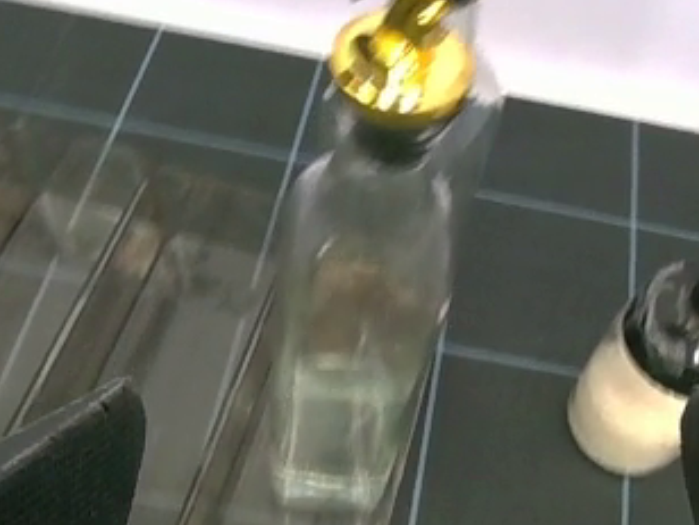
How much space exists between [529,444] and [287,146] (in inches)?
8.94

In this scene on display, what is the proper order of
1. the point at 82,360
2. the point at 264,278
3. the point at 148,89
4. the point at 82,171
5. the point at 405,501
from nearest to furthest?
the point at 405,501
the point at 82,360
the point at 264,278
the point at 82,171
the point at 148,89

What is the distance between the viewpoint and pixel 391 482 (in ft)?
1.402

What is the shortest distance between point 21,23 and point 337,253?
402 mm

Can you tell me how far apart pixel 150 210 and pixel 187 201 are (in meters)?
0.021

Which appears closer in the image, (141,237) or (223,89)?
(141,237)

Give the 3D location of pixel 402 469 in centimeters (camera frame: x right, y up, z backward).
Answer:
(2.6, -10.1, -43.0)

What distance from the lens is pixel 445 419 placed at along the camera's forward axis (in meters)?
0.449

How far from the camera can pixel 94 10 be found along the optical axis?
59.0 centimetres

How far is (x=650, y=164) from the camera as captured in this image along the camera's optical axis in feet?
1.817

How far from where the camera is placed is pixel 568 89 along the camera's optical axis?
0.575 metres

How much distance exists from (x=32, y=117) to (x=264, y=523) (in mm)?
281

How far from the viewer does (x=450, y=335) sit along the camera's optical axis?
1.561 feet

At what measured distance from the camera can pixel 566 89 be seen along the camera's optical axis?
575 millimetres

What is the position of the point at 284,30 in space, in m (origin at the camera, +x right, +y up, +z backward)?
(-0.041, 0.149, -0.584)

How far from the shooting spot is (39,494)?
0.112 m

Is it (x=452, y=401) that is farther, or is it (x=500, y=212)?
(x=500, y=212)

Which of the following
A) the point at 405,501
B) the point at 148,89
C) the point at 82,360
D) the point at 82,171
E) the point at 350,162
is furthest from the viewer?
the point at 148,89

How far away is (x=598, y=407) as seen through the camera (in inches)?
16.28

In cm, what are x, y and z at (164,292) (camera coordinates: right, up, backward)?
(-9.7, -1.6, -47.9)

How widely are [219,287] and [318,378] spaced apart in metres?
0.176

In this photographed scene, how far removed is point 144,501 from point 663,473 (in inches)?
10.09

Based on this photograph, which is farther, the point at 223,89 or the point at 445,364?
the point at 223,89
